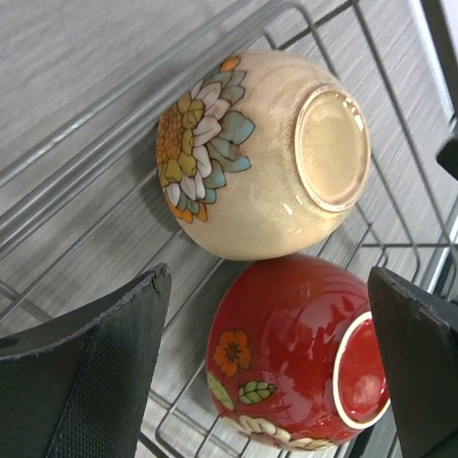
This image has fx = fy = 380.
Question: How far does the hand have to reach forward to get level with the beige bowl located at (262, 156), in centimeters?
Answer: 3.8 centimeters.

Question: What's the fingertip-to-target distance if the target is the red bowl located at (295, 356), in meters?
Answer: 0.053 meters.

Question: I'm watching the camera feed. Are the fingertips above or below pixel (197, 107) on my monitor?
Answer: Below.

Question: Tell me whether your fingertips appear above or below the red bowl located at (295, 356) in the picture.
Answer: Above.

